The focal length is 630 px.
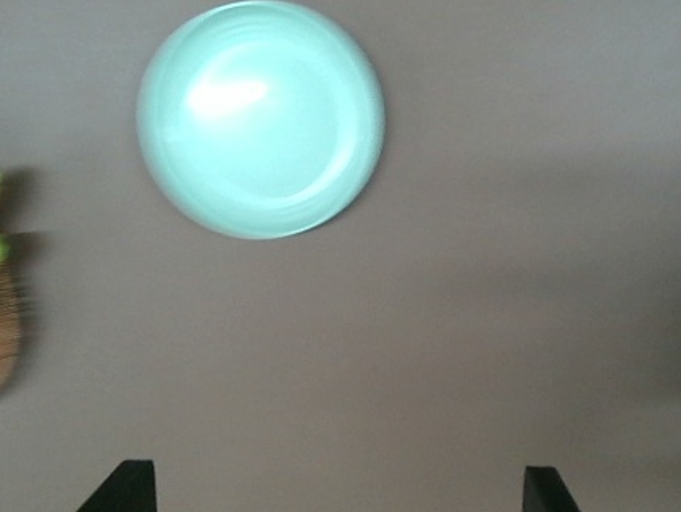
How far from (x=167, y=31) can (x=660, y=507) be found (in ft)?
2.26

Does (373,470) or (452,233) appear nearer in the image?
(452,233)

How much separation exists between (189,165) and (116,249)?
10.9 centimetres

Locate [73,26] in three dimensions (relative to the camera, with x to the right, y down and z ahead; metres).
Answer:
(-0.228, -0.196, 0.550)

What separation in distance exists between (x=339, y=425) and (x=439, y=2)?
1.349 ft

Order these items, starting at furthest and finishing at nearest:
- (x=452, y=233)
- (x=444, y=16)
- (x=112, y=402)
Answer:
1. (x=112, y=402)
2. (x=452, y=233)
3. (x=444, y=16)

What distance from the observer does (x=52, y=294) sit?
60.4cm

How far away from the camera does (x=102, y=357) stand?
61.8 centimetres

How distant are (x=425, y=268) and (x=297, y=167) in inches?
6.01

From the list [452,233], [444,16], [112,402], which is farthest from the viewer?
[112,402]

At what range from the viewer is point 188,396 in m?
0.63

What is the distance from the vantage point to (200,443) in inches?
25.10

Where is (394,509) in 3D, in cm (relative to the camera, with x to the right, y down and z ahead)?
(5.7, 26.7, 65.2)

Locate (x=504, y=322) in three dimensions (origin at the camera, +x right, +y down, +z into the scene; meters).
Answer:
(0.161, 0.065, 0.605)

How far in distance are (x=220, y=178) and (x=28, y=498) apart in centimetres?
39.2

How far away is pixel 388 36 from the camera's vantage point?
547 mm

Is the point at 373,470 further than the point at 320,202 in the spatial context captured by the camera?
Yes

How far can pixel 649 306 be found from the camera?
59.9 cm

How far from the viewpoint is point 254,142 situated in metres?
0.56

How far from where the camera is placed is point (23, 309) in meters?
0.61

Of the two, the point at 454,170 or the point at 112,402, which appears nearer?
the point at 454,170

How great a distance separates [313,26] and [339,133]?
91mm

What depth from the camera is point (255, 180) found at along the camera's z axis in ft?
1.87
